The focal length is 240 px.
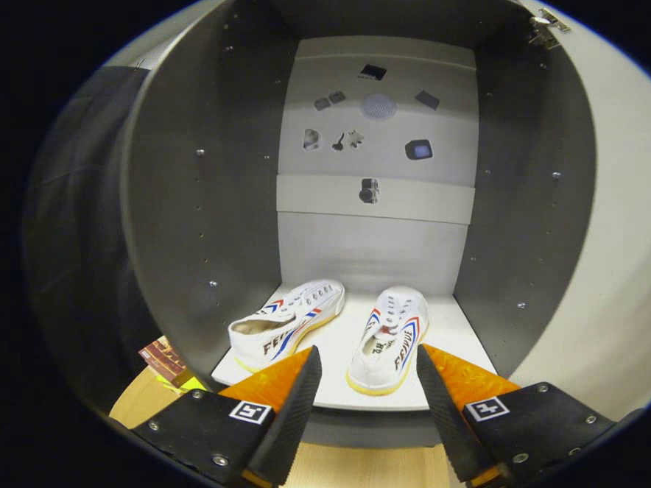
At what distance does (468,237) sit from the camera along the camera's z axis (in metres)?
0.355

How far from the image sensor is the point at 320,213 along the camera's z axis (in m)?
0.411

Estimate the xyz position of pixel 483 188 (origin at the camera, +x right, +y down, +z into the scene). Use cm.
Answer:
(23.5, -10.1, 30.0)

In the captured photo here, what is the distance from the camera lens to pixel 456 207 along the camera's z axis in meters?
0.352

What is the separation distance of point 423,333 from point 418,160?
30.9 cm

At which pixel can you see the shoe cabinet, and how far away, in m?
(187,196), 0.199 m

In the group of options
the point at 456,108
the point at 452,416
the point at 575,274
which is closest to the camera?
the point at 452,416

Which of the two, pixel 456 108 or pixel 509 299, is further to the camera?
pixel 456 108

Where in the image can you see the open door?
(636,218)

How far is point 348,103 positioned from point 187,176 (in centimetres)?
30.5

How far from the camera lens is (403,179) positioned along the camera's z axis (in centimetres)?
36.5

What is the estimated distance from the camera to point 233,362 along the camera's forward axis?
0.780 ft

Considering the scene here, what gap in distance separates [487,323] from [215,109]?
44.3 centimetres

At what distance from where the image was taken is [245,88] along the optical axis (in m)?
0.236

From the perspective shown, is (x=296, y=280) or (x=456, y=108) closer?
(x=456, y=108)

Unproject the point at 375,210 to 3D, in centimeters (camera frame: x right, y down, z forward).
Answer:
(8.2, -6.3, 38.9)

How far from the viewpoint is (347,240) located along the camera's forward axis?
0.417 metres

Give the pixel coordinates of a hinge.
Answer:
[546, 26]

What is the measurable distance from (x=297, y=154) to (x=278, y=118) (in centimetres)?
8.4

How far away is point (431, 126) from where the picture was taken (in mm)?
328
